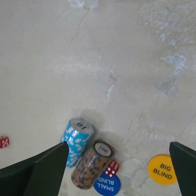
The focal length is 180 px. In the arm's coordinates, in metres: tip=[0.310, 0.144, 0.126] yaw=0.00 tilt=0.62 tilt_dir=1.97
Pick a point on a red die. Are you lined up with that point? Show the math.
Red die: at (112, 168)
Going straight down, the gripper lands at: (140, 111)
Offset right in the image ≈ -0.041 m
Offset up in the image ≈ -0.089 m
Image right, in the arm's axes = (cos(yaw), sin(yaw)) = (cos(0.00), sin(0.00)) = (1.000, 0.000)
Image up, in the arm's axes = (-sin(yaw), cos(yaw)) = (0.000, 1.000)
Move = offset right × image right + offset up × image up = -0.041 × (1.000, 0.000) + (-0.089) × (0.000, 1.000) = (-0.041, -0.089) m
Goal = tip + move = (0.310, 0.144) + (-0.041, -0.089) = (0.269, 0.055) m
Distance to move = √((-0.041)² + (-0.089)²) = 0.098 m
Lined up (within 0.02 m)? 0.098 ≥ 0.02, so no
